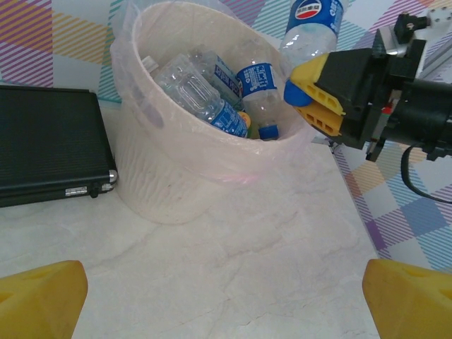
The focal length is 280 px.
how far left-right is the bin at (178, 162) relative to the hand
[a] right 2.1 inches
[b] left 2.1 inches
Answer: [b]
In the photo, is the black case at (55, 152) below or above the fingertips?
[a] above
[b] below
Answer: [a]
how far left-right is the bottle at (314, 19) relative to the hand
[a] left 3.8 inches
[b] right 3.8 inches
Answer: [b]
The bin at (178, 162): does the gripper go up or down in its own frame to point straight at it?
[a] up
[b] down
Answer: [b]
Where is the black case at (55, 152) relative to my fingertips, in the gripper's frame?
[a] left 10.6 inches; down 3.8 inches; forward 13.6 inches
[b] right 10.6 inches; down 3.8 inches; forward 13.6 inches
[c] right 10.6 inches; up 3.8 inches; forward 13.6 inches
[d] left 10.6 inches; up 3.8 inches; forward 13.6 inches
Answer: [a]
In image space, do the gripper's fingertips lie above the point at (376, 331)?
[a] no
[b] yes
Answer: [b]
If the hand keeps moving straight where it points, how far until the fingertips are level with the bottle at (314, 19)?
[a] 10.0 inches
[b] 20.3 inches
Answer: [a]
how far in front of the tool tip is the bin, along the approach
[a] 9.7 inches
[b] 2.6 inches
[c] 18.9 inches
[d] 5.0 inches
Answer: [a]
